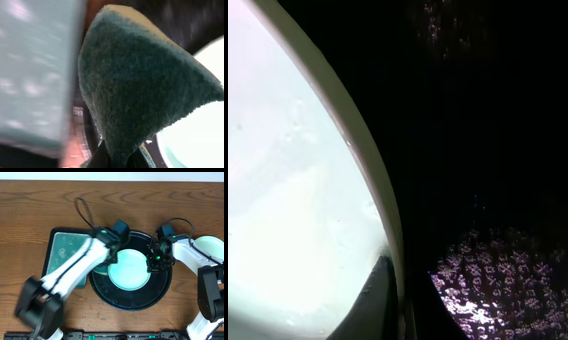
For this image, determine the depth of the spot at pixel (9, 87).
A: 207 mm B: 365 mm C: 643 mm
A
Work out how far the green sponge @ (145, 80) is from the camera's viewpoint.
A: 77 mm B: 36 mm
A
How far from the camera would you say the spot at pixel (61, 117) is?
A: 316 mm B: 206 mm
B
